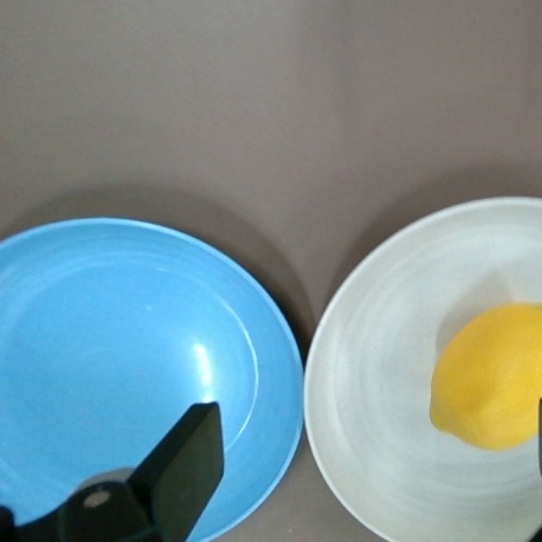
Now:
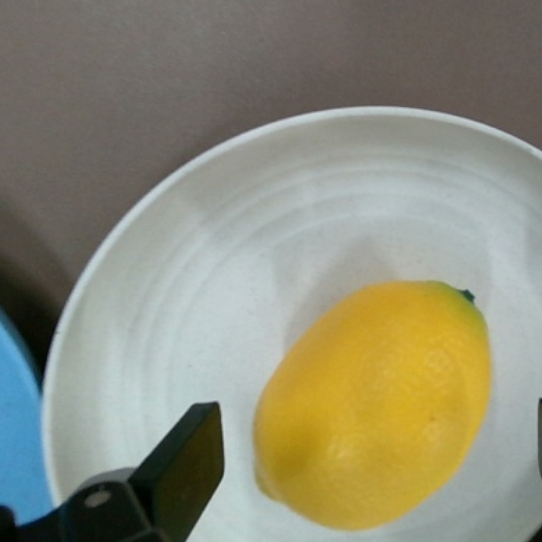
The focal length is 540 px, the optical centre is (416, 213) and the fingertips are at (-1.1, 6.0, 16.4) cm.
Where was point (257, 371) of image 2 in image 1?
[418, 353]
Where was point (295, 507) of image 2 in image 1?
[459, 436]
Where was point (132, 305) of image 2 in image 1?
[348, 309]
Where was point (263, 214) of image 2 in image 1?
[431, 255]
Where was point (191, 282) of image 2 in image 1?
[383, 295]
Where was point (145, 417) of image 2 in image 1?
[346, 379]
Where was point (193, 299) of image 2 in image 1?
[383, 306]
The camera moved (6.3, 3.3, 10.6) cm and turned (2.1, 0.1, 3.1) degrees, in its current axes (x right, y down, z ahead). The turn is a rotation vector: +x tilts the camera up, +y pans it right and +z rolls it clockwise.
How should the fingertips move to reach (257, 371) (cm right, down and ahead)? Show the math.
Match in image 1: (418, 353)
Lens distortion: small
Without the rotation = (418, 353) rotated by (-2.1, -0.1, -3.1) degrees = (425, 374)
Shift in x = 425 - 257 = 168 px
Pixels from centre = 425 - 416 = 9 px
Depth = (focal length × move right - pixels from centre × move ahead) / shift = (540 × 6.3 - 9 × 10.6) / 168 = (3402 - 95.4) / 168 = 3306.6 / 168 = 19.7 cm
Right of the camera = (x - centre x) × depth / focal length = (257 - 416) × 19.7 / 540 = -5.8 cm
Down from the camera = (y - centre y) × depth / focal length = (371 - 213) × 19.7 / 540 = 5.8 cm
Offset = (right, down, depth) - fingertips = (-5.8, 5.8, 19.7) - (-1.1, 6.0, 16.4) = (-4.7, -0.2, 3.3) cm
Between the fingers? no
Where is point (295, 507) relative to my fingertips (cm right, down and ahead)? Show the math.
Match in image 1: (459, 436)
Lens distortion: small
Without the rotation = (459, 436) rotated by (-2.1, -0.1, -3.1) degrees = (471, 457)
Shift in x = 471 - 295 = 176 px
Pixels from centre = 471 - 416 = 55 px
Depth = (focal length × move right - pixels from centre × move ahead) / shift = (540 × 6.3 - 55 × 10.6) / 176 = (3402 - 583) / 176 = 2819 / 176 = 16.0 cm
Right of the camera = (x - centre x) × depth / focal length = (295 - 416) × 16.0 / 540 = -3.6 cm
Down from the camera = (y - centre y) × depth / focal length = (507 - 213) × 16.0 / 540 = 8.7 cm
Offset = (right, down, depth) - fingertips = (-3.6, 8.7, 16.0) - (-1.1, 6.0, 16.4) = (-2.5, 2.7, -0.4) cm
Between the fingers? no
